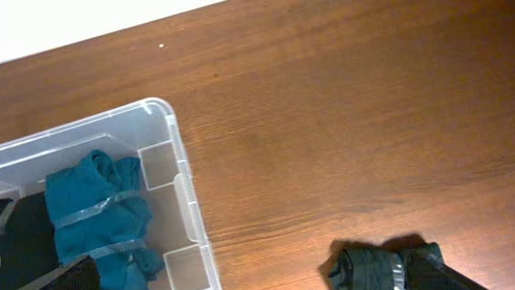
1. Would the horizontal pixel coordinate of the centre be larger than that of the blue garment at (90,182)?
Yes
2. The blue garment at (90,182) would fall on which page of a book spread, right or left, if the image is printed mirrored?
Right
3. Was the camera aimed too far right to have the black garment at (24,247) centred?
Yes
